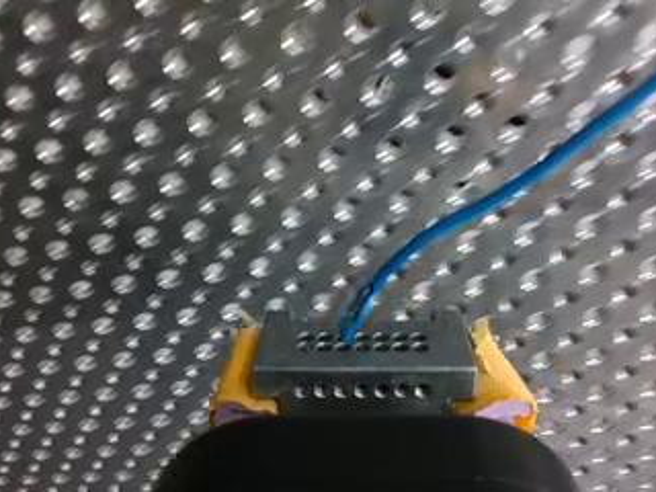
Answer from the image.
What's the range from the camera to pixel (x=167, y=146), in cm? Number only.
21.7
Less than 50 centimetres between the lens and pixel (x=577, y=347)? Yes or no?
Yes
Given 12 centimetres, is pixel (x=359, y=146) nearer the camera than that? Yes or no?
No
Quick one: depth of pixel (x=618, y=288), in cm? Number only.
21.8
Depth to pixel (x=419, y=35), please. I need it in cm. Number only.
18.3
